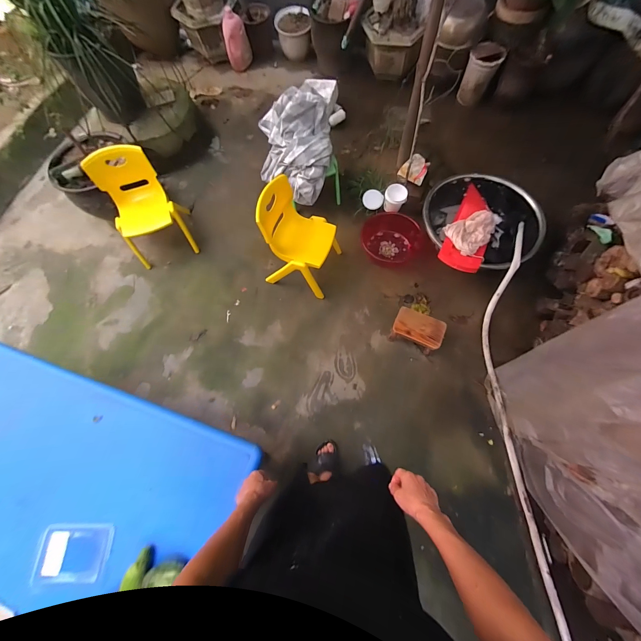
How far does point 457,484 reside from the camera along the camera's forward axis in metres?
1.189

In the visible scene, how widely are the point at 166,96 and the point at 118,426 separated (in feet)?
6.370

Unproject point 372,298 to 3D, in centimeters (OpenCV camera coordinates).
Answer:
(30.7, -13.1, 163.8)

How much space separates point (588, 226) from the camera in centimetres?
124.3

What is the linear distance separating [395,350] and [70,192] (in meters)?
1.997

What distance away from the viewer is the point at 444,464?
4.000ft

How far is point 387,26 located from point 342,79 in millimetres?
471

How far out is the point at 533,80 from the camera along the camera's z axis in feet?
5.753

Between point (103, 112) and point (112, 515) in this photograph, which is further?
point (103, 112)

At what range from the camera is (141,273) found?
1.612 m

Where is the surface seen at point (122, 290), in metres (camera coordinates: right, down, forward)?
(-1.106, -0.165, 1.547)

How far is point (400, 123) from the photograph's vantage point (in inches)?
70.77

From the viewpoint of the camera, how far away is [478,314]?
147.3 centimetres

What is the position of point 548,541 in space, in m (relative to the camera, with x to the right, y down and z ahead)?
(0.881, 0.854, 1.068)

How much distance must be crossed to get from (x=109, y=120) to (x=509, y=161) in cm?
268.9

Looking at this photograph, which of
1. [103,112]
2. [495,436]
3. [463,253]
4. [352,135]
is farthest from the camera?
[352,135]

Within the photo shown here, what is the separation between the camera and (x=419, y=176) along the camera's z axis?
170.6cm

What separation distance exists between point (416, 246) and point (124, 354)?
175.1 centimetres

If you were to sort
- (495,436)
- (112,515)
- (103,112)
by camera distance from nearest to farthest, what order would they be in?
(112,515)
(495,436)
(103,112)

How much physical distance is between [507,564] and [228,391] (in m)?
1.321

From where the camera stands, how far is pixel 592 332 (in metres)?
0.915

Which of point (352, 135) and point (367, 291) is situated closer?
point (367, 291)
